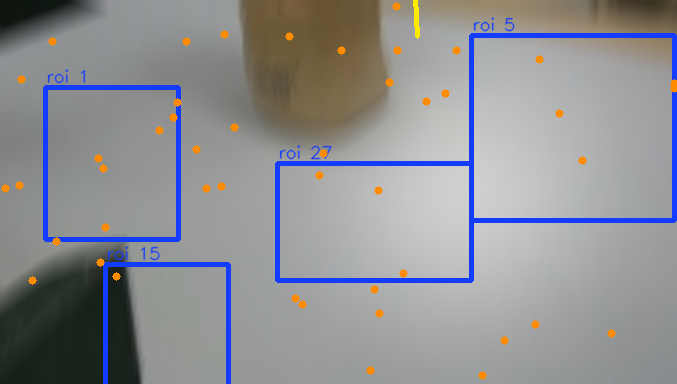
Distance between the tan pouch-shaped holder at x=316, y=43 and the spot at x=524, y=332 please 0.177 m
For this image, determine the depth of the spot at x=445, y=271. 0.227 m
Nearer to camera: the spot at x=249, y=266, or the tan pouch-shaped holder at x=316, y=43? the spot at x=249, y=266
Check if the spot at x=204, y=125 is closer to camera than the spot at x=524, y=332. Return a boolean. false
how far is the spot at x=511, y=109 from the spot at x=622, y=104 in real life 0.058 m
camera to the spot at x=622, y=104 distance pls 0.307 m
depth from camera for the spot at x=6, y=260 0.284 m
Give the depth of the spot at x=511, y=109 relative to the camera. 0.321 m
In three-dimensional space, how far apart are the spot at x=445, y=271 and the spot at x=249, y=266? 0.085 m
